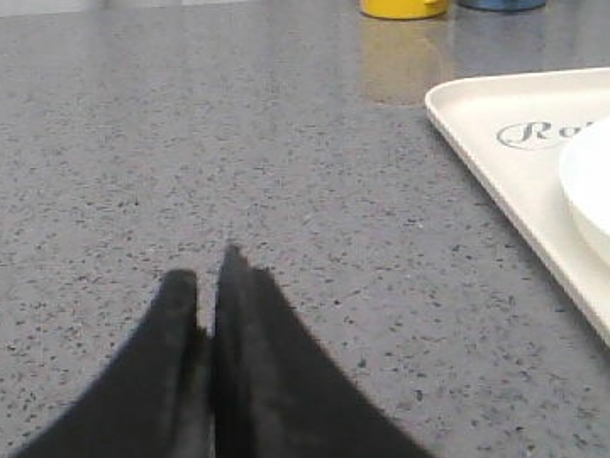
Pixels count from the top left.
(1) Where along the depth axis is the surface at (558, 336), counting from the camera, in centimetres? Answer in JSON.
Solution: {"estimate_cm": 27.0}
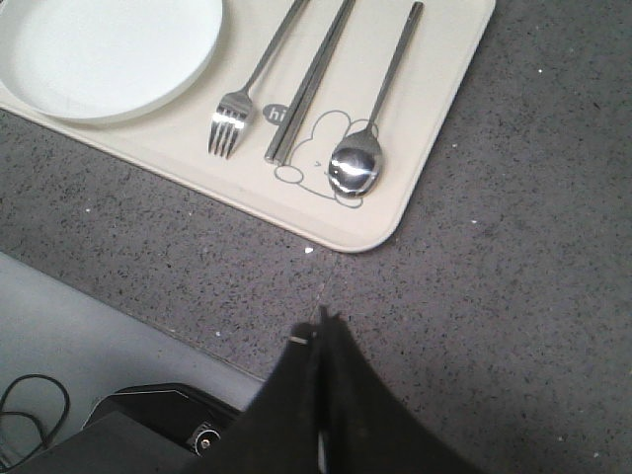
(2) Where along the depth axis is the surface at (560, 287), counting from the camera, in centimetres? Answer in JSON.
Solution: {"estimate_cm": 30.8}
